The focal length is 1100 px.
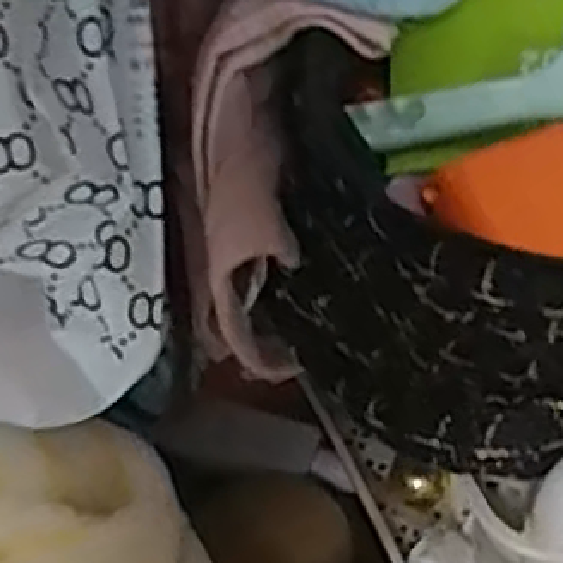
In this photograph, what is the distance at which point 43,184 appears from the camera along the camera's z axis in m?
0.362

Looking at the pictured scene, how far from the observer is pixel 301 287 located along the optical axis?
13.87 inches

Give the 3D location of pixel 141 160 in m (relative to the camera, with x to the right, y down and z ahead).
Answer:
(-0.043, -0.038, 0.354)

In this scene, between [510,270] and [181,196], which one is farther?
[181,196]

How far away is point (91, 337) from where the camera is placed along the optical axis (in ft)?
1.141

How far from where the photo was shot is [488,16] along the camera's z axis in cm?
37.0

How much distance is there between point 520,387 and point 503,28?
13.4cm

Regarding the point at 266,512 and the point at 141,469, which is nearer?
the point at 141,469

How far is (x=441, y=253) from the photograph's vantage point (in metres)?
0.285

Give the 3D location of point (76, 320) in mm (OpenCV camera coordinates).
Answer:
(-61, 12, 341)

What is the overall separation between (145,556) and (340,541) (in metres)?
0.174

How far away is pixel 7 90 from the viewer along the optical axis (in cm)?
36.4

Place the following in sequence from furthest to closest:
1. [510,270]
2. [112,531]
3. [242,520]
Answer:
1. [242,520]
2. [112,531]
3. [510,270]

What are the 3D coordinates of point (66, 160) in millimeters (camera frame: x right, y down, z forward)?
(-68, -38, 363)

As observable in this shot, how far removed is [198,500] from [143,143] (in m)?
0.355

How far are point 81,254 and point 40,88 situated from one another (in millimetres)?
59

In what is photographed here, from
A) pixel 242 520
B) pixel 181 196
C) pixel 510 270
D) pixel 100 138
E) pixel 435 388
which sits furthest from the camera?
pixel 242 520

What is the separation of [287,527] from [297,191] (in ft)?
1.106

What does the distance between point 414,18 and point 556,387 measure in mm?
125

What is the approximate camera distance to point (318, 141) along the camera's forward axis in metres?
0.328

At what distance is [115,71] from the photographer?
345 millimetres

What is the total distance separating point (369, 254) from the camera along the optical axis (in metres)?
0.324
